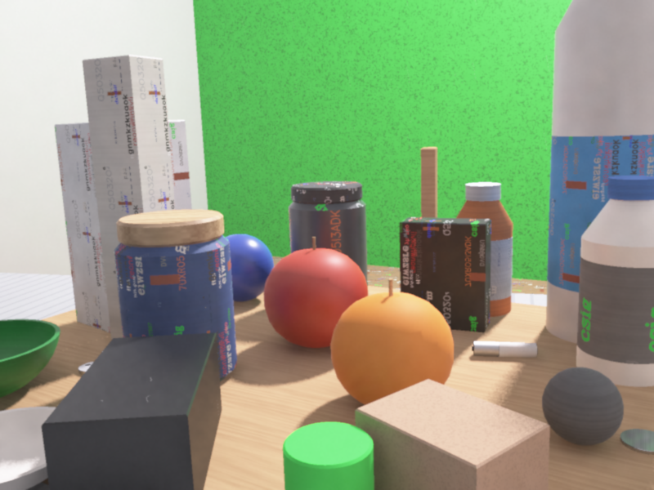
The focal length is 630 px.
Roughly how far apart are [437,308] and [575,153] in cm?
16.0

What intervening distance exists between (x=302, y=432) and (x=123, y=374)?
10.1cm

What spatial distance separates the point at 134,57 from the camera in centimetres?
46.6

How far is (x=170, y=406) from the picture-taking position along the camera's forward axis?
0.28 m

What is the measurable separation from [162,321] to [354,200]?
0.779ft

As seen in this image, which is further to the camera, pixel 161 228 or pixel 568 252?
pixel 568 252

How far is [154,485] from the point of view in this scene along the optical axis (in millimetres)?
272

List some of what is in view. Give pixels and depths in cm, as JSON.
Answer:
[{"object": "box", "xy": [138, 417], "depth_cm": 26.6}, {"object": "ball", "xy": [583, 406], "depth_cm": 31.1}, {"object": "jar", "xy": [176, 278], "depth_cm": 39.2}, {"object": "bottle", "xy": [619, 285], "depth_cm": 38.9}]

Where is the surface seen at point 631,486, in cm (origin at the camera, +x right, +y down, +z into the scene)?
(14.1, 11.2, 29.1)

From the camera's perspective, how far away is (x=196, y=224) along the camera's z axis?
396mm

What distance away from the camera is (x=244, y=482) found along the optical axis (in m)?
0.31

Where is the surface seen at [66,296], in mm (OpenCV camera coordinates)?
(-277, 55, 667)

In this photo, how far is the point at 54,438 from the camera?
26.5 centimetres

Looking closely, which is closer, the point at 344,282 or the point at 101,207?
the point at 344,282

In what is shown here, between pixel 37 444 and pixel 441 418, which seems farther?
pixel 37 444

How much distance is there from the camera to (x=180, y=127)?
0.57m

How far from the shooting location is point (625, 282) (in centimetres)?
38.7
